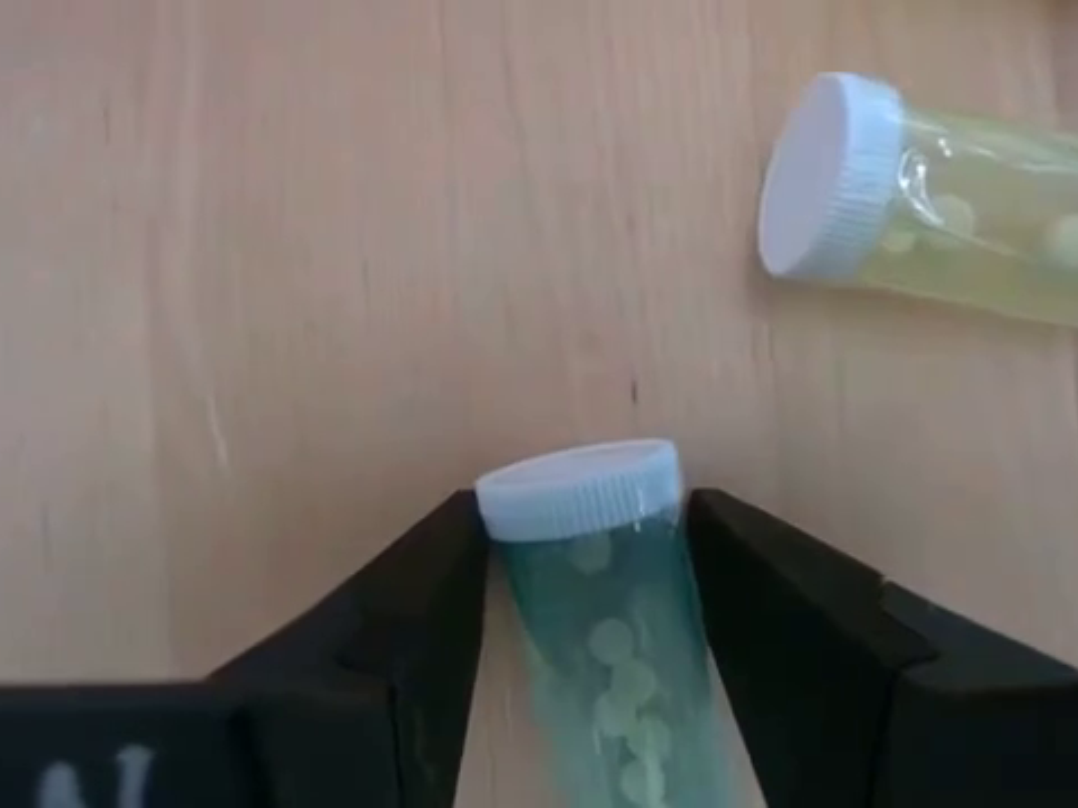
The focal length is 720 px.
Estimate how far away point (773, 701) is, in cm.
7.9
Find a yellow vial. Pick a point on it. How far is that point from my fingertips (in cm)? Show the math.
Where the fingertips would meet: pixel (602, 527), depth ≈ 10.9 cm
Yellow vial: pixel (1011, 221), depth ≈ 8.4 cm
Ahead = object depth − fingertip depth = 8.4 − 10.9 = -2.5 cm
Right of the fingertips ≈ 4.6 cm
Down from the fingertips ≈ -4.0 cm
Distance = √(ahead² + right² + down²) = √((-2.5)² + 4.6² + (-4.0)²) = 6.6 cm
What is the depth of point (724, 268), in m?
0.10
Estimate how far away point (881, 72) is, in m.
0.10
